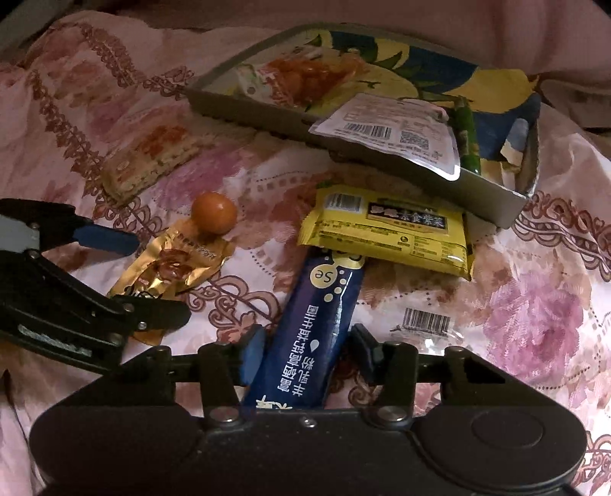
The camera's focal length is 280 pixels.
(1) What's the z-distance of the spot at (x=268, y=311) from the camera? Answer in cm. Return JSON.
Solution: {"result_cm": 16.9}
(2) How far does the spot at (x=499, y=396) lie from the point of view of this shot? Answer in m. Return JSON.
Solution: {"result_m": 0.056}
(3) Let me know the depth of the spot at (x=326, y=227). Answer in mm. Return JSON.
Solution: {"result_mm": 170}
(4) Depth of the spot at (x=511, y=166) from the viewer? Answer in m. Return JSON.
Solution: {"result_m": 0.186}
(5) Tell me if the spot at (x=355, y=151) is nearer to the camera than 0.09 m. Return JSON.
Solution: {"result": false}
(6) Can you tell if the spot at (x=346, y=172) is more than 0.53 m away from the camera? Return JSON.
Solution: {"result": false}
